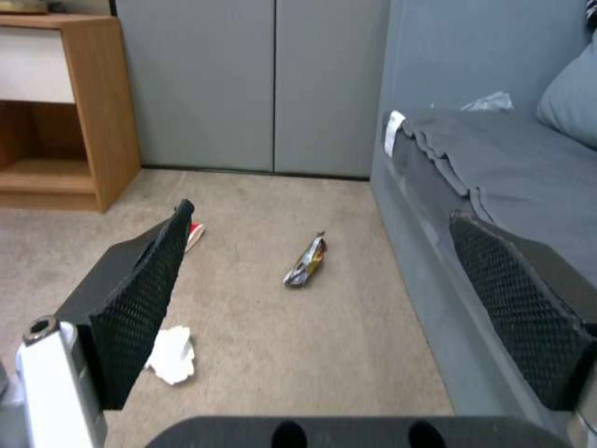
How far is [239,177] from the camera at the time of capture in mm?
1235

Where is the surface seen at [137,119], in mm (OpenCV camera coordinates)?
(-639, -314, 1188)

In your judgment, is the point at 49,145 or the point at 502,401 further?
the point at 49,145

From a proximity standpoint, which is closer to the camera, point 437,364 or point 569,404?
point 569,404

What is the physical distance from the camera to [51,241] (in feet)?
2.843

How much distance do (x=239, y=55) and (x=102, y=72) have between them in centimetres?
44.9

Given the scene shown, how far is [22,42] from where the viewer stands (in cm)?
79.2

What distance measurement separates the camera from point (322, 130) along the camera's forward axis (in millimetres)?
1197

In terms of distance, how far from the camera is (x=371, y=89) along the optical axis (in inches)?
44.75

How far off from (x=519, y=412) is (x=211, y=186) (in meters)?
1.047

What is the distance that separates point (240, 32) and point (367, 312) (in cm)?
84.9

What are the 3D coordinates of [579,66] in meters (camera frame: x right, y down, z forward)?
(0.711, -0.303, 0.756)

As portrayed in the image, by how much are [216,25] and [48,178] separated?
0.683m

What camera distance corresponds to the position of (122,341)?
80 millimetres

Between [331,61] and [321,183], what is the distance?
34.8 cm

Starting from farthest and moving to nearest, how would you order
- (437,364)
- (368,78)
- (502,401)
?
(368,78) → (437,364) → (502,401)

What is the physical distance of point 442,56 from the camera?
3.020 ft

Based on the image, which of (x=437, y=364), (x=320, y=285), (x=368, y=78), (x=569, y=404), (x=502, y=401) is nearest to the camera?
(x=569, y=404)

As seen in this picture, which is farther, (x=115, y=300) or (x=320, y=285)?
(x=320, y=285)

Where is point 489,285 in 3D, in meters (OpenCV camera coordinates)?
(0.062, 0.015, 0.098)

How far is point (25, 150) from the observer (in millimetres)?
1116

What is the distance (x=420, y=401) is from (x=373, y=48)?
0.899 m

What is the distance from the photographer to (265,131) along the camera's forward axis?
120.3 centimetres
